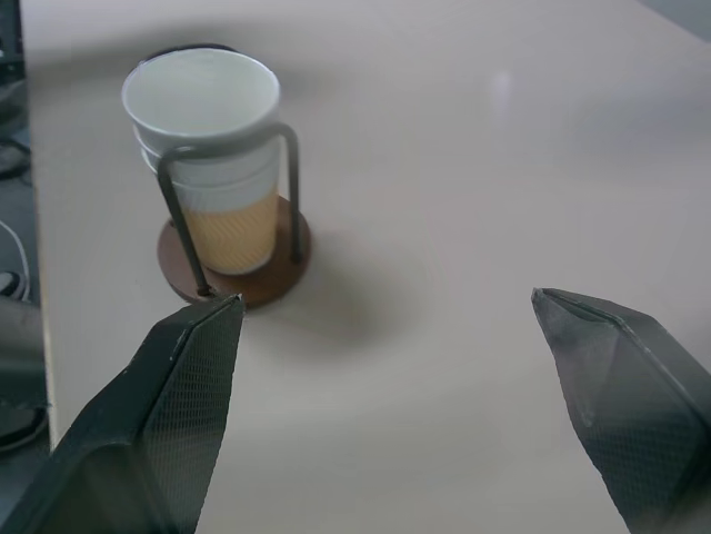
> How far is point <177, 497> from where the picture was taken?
About 0.065 meters from the camera.
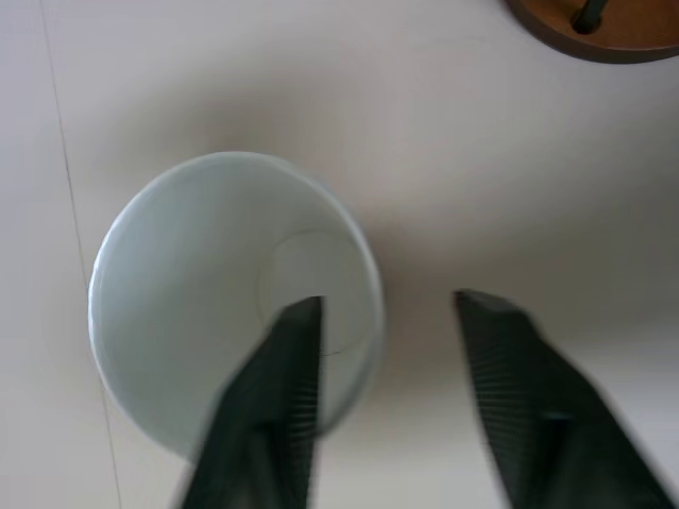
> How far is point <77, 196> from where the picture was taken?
About 0.213 meters from the camera.
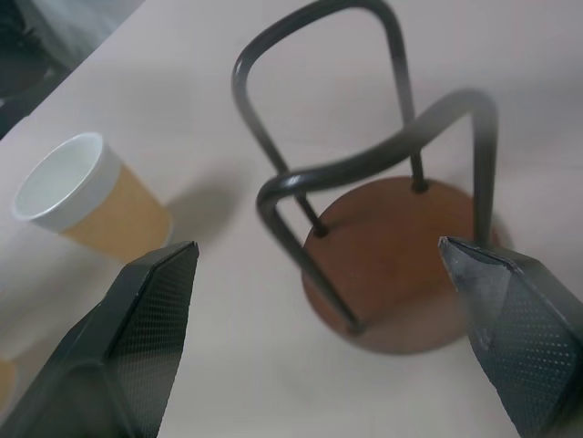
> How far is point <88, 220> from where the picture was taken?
About 0.246 meters from the camera.
